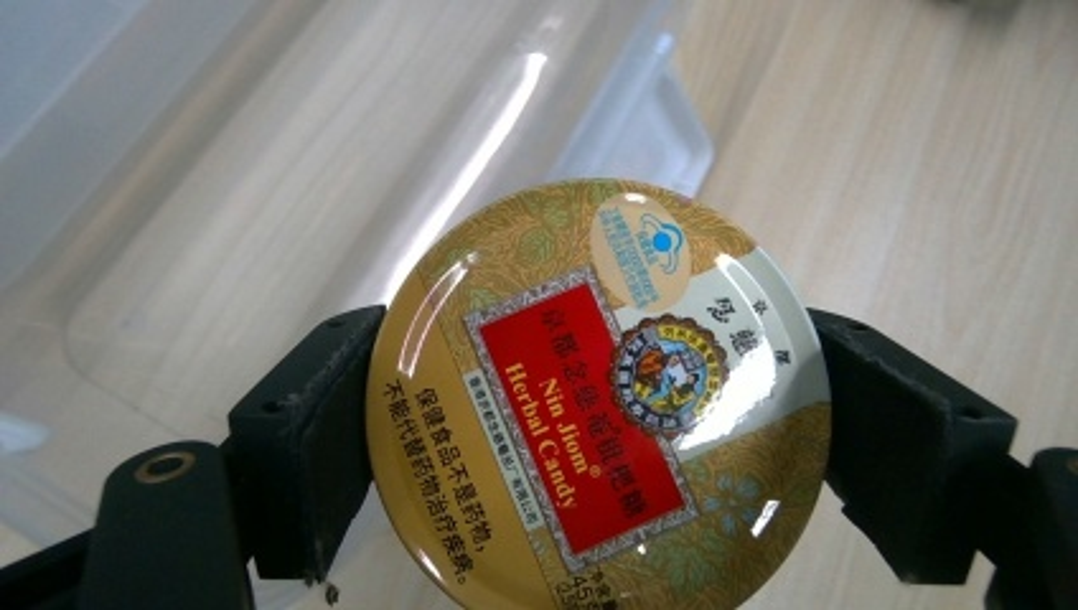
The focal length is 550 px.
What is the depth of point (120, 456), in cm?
22.2
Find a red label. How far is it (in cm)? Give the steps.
Pixel: (601, 461)
Edge pixels: (531, 307), (630, 530)
Size in the image = √((630 - 531)² + (530 - 307)²) = 244 px
Physical size ≈ 3.4 cm
Depth = focal length × physical size / size in the image = 550 × 3.4 / 244 = 7.7 cm
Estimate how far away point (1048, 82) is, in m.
0.274
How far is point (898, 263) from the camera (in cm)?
24.8
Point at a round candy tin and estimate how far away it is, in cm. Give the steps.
Pixel: (601, 410)
Edge pixels: (369, 393), (827, 393)
Size in the image = 827 - 369 = 458 px
Physical size ≈ 6.7 cm
Depth = focal length × physical size / size in the image = 550 × 6.7 / 458 = 8.0 cm
